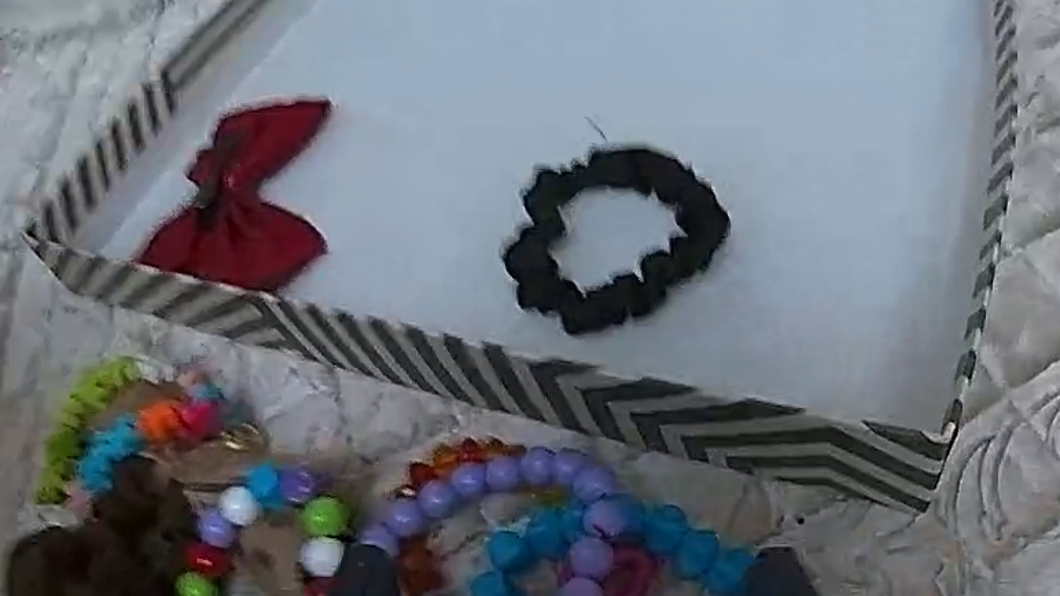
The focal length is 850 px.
### If I put my fingers on the right side of the red bow, from the camera's view, are they between the red bow and the black scrunchie?
Yes

### If the red bow's image x-coordinate (increasing rightward) were mistakenly reported using the black scrunchie's, would the value be too small or too large?
Too large

### If the striped tray at pixel 876,460 gets towed away from the middle of the image, which side goes last, left or right?
Left

